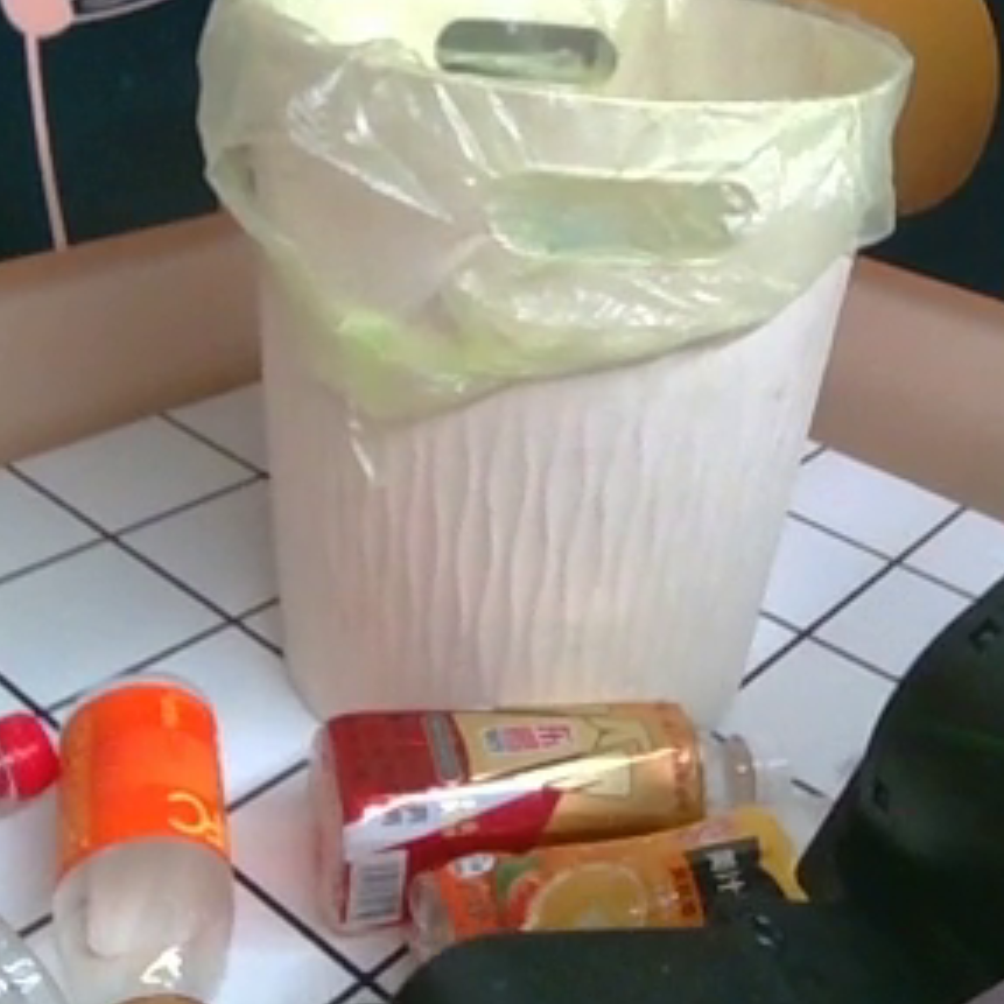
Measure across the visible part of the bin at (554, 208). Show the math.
Real span ≈ 21.2 cm
Edge pixels: (265, 326), (832, 331)
Span in pixels = √((832 - 265)² + (331 - 326)²) = 567 px
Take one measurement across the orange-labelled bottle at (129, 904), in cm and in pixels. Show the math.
Real span ≈ 5.5 cm
Edge pixels: (57, 904), (232, 904)
Span in pixels = 232 - 57 = 175 px
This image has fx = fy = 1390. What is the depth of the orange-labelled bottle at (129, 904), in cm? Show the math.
Depth = focal length · real span / span in pixels = 1390 · 5.5 / 175 = 43.7 cm
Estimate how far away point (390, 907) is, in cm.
48.3
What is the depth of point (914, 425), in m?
0.93
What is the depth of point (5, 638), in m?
0.63
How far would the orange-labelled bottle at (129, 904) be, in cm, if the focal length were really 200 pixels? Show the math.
Depth = focal length · real span / span in pixels = 200 · 5.5 / 175 = 6.3 cm
